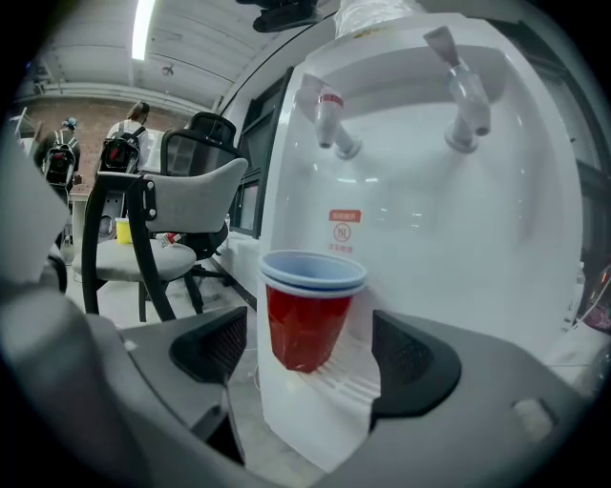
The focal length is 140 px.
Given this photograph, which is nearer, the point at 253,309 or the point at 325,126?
the point at 325,126

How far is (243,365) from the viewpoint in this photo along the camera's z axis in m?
0.49

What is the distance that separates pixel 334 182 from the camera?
146mm

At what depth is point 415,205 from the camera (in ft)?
0.32

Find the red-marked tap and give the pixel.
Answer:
(329,114)

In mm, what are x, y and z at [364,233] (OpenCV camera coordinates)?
(51, -7, 126)

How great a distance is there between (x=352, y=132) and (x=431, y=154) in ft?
0.27

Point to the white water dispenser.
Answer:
(430, 229)

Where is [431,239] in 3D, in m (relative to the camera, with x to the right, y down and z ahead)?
(0.094, -0.001, 0.090)

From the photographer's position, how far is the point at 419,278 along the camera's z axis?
0.09m

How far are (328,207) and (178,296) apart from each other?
123.8 cm

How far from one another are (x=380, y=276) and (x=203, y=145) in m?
0.96

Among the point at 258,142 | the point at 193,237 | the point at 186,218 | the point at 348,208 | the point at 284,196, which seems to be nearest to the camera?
the point at 348,208

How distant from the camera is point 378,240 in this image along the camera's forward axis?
117mm

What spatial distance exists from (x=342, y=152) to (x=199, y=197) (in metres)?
0.33

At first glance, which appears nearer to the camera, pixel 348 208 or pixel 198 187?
pixel 348 208

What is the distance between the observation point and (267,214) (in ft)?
0.55

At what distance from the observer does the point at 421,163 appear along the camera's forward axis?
0.09 meters

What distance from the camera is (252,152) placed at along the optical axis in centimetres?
171.8
